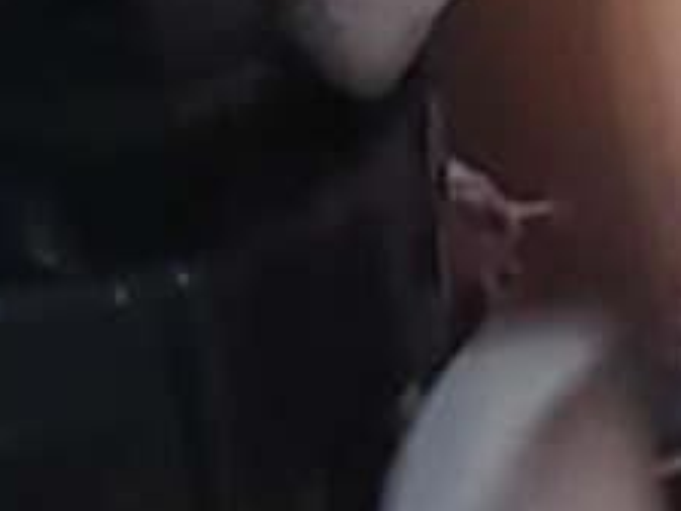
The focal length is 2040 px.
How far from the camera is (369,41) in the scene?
16.9cm

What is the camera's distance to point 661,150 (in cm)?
41.8

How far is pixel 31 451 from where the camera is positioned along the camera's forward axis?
168 mm

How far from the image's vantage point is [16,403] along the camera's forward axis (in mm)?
164

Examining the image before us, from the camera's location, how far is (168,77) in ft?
0.55

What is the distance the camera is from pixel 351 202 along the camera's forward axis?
6.61 inches

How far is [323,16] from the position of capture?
167 millimetres
